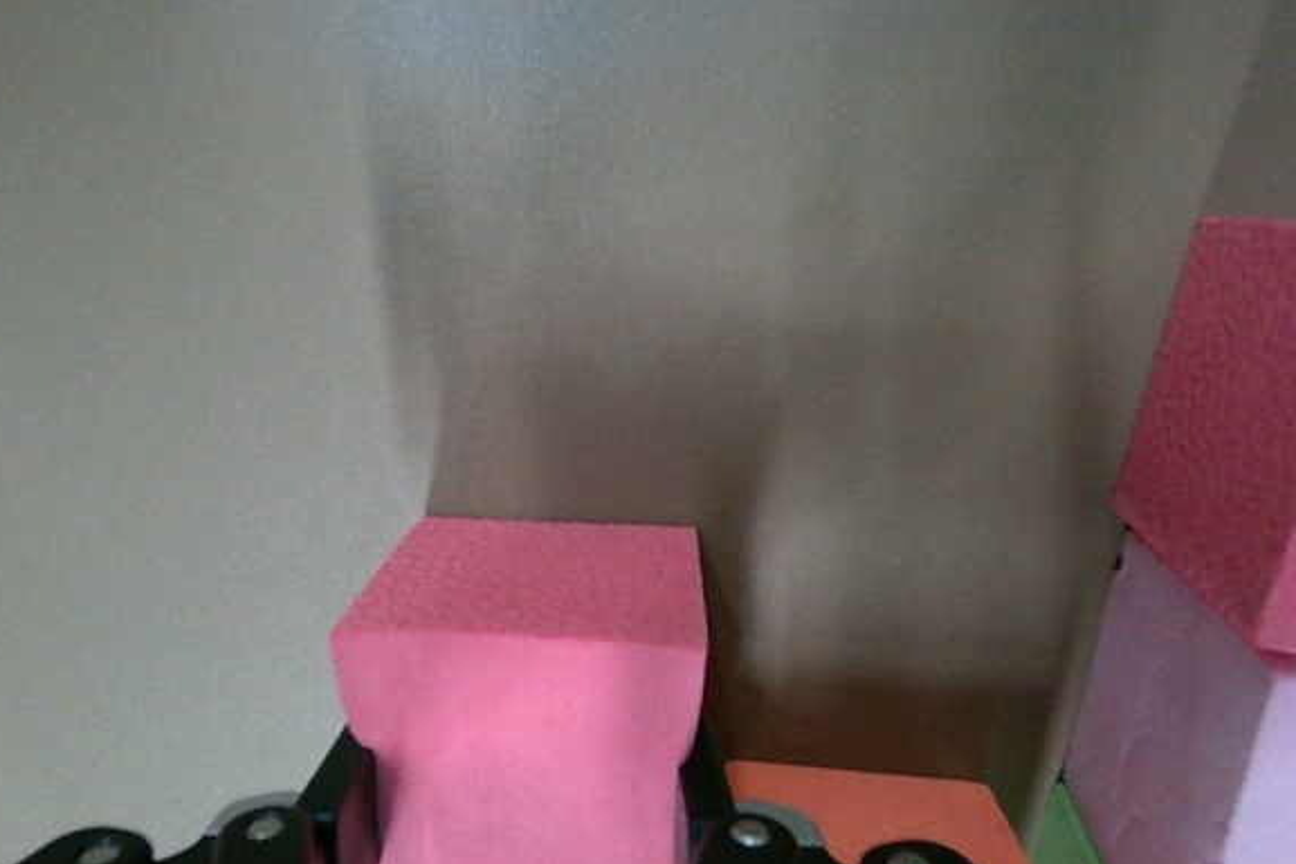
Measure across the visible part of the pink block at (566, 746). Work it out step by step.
True span ≈ 5.2 cm
Edges: (363, 739), (686, 751)
Span in pixels = √((686 − 363)² + (751 − 739)²) = 323 px
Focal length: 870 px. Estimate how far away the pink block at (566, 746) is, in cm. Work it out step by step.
Distance from the camera = focal length × true span ÷ span in pixels = 870 × 5.2 ÷ 323 = 14.0 cm
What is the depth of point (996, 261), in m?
0.165
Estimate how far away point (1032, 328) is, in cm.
16.8
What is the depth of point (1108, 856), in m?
0.171
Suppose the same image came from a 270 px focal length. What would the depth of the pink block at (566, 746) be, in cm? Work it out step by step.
Distance from the camera = focal length × true span ÷ span in pixels = 270 × 5.2 ÷ 323 = 4.3 cm
